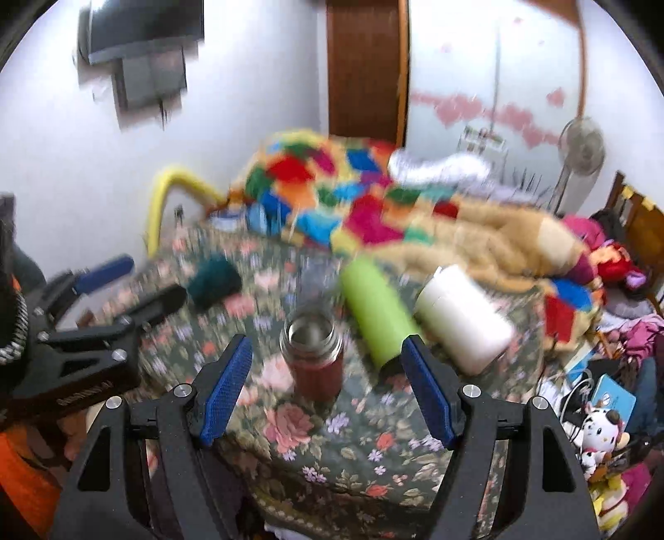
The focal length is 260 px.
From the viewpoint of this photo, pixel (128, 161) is 0.928 m away.
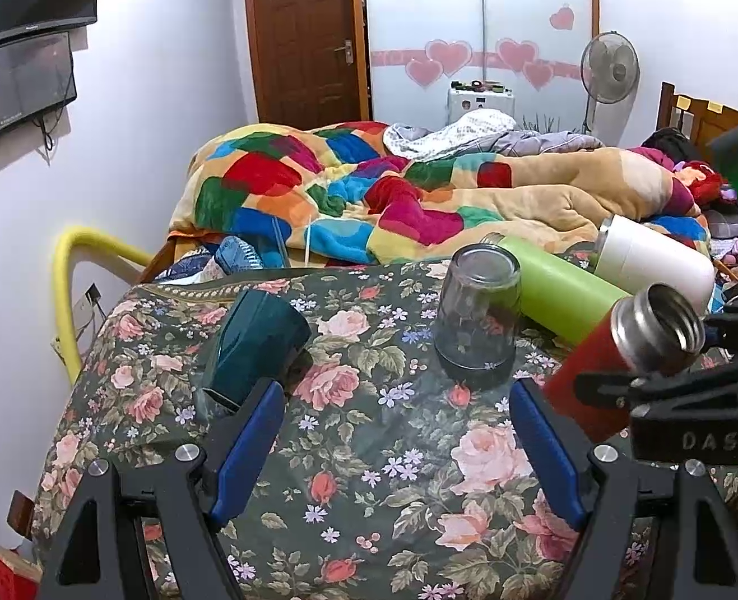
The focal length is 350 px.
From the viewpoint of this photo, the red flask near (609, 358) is 0.130 m away.
